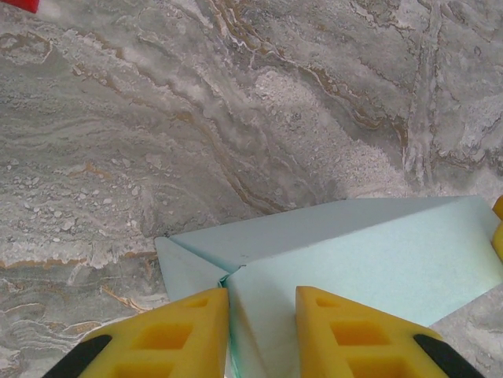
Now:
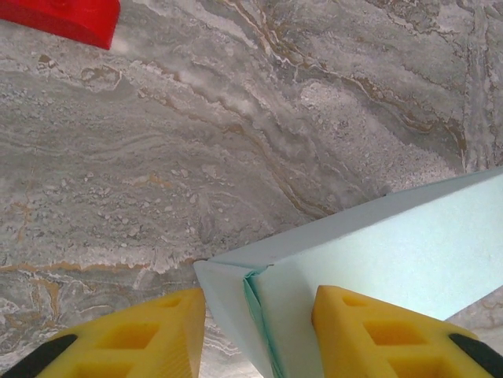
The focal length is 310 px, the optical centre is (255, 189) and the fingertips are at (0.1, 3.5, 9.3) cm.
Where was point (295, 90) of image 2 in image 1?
[250, 77]
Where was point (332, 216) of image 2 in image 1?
[284, 213]
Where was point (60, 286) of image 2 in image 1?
out of view
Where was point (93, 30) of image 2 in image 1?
out of view
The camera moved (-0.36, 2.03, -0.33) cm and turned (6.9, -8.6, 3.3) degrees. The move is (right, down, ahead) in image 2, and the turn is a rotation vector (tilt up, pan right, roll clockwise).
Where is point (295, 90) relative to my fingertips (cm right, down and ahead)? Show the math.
Same point in image 1: (250, 77)
Lens distortion: small
Corrected for the turn = (250, 77) rotated by (-6.9, 8.6, -3.3) degrees = (291, 116)
Parallax in y = 116 - 90 = 26 px
Pixels from centre = 116 - 189 = -73 px
Depth = (focal length * move down - pixels from centre * move ahead) / parallax = (310 * 2.03 - (-73) * (-0.33)) / 26 = (629.3 - 24.09) / 26 = 605.21 / 26 = 23.3 cm
Right of the camera = (x - centre x) * depth / focal length = (295 - 255) * 23.3 / 310 = 3.0 cm
Down from the camera = (y - centre y) * depth / focal length = (90 - 189) * 23.3 / 310 = -7.4 cm
From the fingertips = (right, down, depth) - fingertips = (3.0, -7.4, 23.3) - (0.1, 3.5, 9.3) = (2.9, -10.9, 14.0) cm
Between the fingers? no
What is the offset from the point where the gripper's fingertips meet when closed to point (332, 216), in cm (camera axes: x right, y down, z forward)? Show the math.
Same point in image 1: (284, 213)
Lens distortion: small
Corrected for the turn = (284, 213) rotated by (-6.9, 8.6, -3.3) degrees = (335, 249)
Parallax in y = 249 - 216 = 33 px
Pixels from centre = 249 - 189 = 60 px
Depth = (focal length * move down - pixels from centre * move ahead) / parallax = (310 * 2.03 - 60 * (-0.33)) / 33 = (629.3 - (-19.8)) / 33 = 649.1 / 33 = 19.7 cm
Right of the camera = (x - centre x) * depth / focal length = (332 - 255) * 19.7 / 310 = 4.9 cm
Down from the camera = (y - centre y) * depth / focal length = (216 - 189) * 19.7 / 310 = 1.7 cm
From the fingertips = (right, down, depth) - fingertips = (4.9, 1.7, 19.7) - (0.1, 3.5, 9.3) = (4.8, -1.8, 10.4) cm
Between the fingers? no
